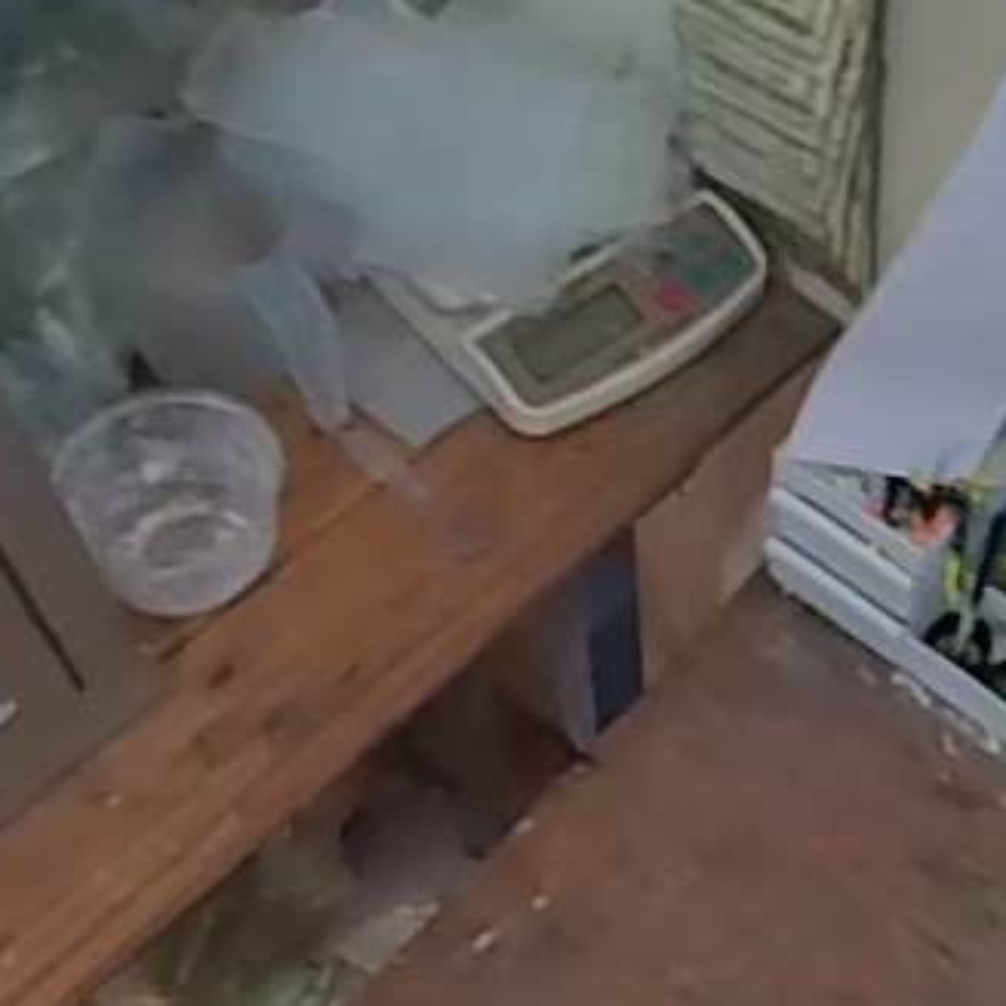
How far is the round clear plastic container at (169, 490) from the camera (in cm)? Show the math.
Opposite edges: (51, 475), (285, 475)
True size: about 10.5 cm
Size in the image = 285 - 51 = 234 px
Focal length: about 1740 px
Depth = focal length * true size / size in the image = 1740 * 10.5 / 234 = 78.1 cm
